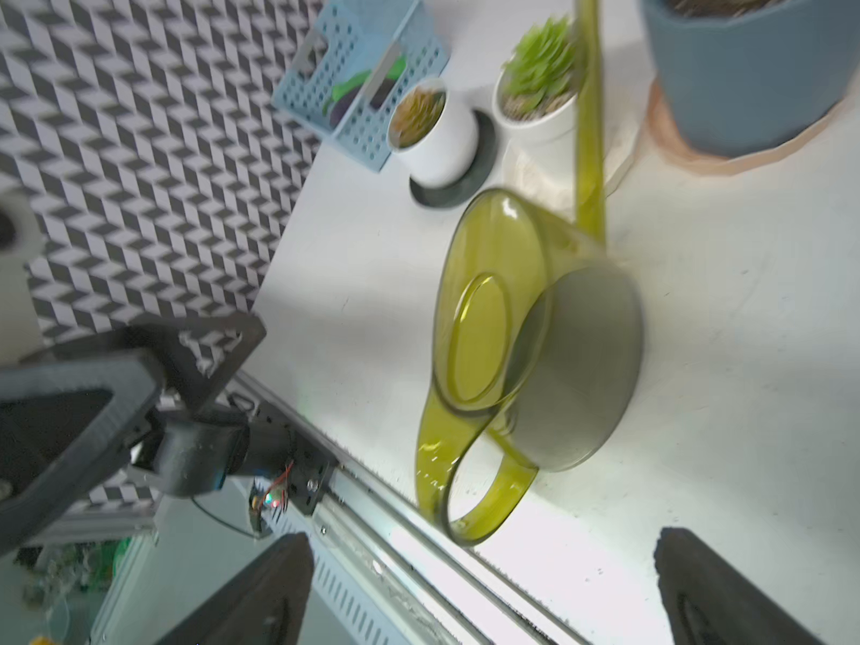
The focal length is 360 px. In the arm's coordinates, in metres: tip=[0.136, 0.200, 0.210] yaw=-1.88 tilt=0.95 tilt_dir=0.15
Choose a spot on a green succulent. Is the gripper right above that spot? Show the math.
Green succulent: pixel (539, 68)
Where the gripper would land: (606, 505)
Gap right in the image ≈ 0.007 m (as if seen from straight overhead; perspective puts the point's pixel left of the landing spot)
Gap up in the image ≈ 0.274 m
Image right, in the arm's axes = (cos(yaw), sin(yaw)) = (cos(-1.88), sin(-1.88)) = (-0.304, -0.953)
Image up, in the arm's axes = (-sin(yaw), cos(yaw)) = (0.953, -0.304)
Move = gap right · image right + gap up · image up = 0.007 · (-0.304, -0.953) + 0.274 · (0.953, -0.304) = (0.259, -0.090) m
Target = tip + move = (0.136, 0.200) + (0.259, -0.090) = (0.395, 0.110) m
Distance to move = √(0.259² + (-0.090)²) = 0.274 m
Lined up (within 0.02 m)? 0.274 ≥ 0.02, so no
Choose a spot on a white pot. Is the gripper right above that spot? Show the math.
White pot: pixel (435, 159)
Where the gripper would land: (606, 505)
Gap right in the image ≈ -0.127 m
Gap up in the image ≈ 0.316 m
Image right, in the arm's axes = (cos(yaw), sin(yaw)) = (cos(-1.88), sin(-1.88)) = (-0.304, -0.953)
Image up, in the arm's axes = (-sin(yaw), cos(yaw)) = (0.953, -0.304)
Move = gap right · image right + gap up · image up = -0.127 · (-0.304, -0.953) + 0.316 · (0.953, -0.304) = (0.340, 0.025) m
Target = tip + move = (0.136, 0.200) + (0.340, 0.025) = (0.476, 0.225) m
Distance to move = √(0.340² + 0.025²) = 0.341 m
Lined up (within 0.02 m)? 0.341 ≥ 0.02, so no
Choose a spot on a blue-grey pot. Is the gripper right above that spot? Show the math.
Blue-grey pot: pixel (754, 72)
Where the gripper would land: (606, 505)
Gap right in the image ≈ 0.117 m
Gap up in the image ≈ 0.209 m
Image right, in the arm's axes = (cos(yaw), sin(yaw)) = (cos(-1.88), sin(-1.88)) = (-0.304, -0.953)
Image up, in the arm's axes = (-sin(yaw), cos(yaw)) = (0.953, -0.304)
Move = gap right · image right + gap up · image up = 0.117 · (-0.304, -0.953) + 0.209 · (0.953, -0.304) = (0.164, -0.175) m
Target = tip + move = (0.136, 0.200) + (0.164, -0.175) = (0.300, 0.025) m
Distance to move = √(0.164² + (-0.175)²) = 0.240 m
Lined up (within 0.02 m)? 0.240 ≥ 0.02, so no
